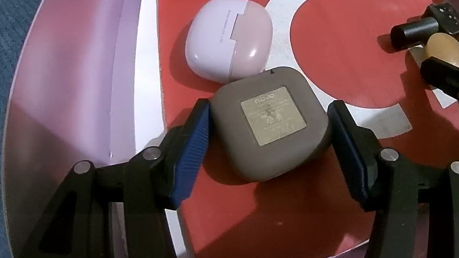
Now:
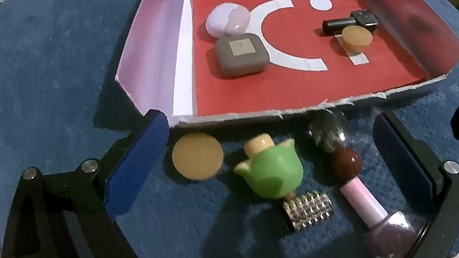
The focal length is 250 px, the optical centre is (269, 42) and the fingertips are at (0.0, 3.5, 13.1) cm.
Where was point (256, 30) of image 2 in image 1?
[284, 49]
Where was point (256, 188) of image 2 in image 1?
out of view
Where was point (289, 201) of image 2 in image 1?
out of view
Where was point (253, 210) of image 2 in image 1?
out of view
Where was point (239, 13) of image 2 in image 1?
[251, 21]
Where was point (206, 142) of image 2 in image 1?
out of view
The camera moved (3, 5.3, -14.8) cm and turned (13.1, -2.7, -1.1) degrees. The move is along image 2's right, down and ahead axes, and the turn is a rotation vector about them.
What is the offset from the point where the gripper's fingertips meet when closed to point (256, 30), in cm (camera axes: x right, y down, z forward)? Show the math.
Same point in image 1: (284, 49)
Lens distortion: small
With the camera's turn undone = (284, 49) rotated by (-13.1, 2.7, 1.1) degrees = (296, 108)
Parallax in y = 108 - 30 = 78 px
Pixels from centre = 108 - 42 = 66 px
Depth = (focal length × move down - pixels from centre × move ahead) / parallax = (250 × 5.3 - 66 × (-14.8)) / 78 = (1325 - (-976.8)) / 78 = 2301.8 / 78 = 29.5 cm
Right of the camera = (x - centre x) × depth / focal length = (256 - 269) × 29.5 / 250 = -1.5 cm
Down from the camera = (y - centre y) × depth / focal length = (30 - 42) × 29.5 / 250 = -1.4 cm
Offset = (right, down, depth) - fingertips = (-1.5, -1.4, 29.5) - (0.0, 3.5, 13.1) = (-1.5, -4.9, 16.4) cm
Between the fingers? no
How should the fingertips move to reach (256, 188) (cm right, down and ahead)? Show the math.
Same point in image 1: out of view, so can't triangulate
Estimated depth ≈ 14.7 cm
Right of the camera ≈ -0.9 cm
Down from the camera ≈ 9.9 cm
Offset = (right, down, depth) - fingertips = (-0.9, 9.9, 14.7) - (0.0, 3.5, 13.1) = (-0.9, 6.4, 1.6) cm
Between the fingers? no
